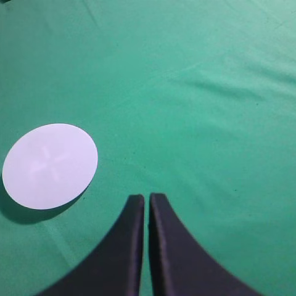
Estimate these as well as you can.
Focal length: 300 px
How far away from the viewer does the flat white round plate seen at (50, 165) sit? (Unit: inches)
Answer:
15.0in.
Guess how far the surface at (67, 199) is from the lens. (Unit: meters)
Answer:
0.354m.
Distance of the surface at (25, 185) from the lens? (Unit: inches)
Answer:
14.6in.
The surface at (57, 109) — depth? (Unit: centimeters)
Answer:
43.2cm.
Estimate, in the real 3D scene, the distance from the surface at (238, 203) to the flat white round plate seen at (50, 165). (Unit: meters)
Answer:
0.227m.
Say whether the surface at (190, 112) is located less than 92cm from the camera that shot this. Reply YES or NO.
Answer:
YES.
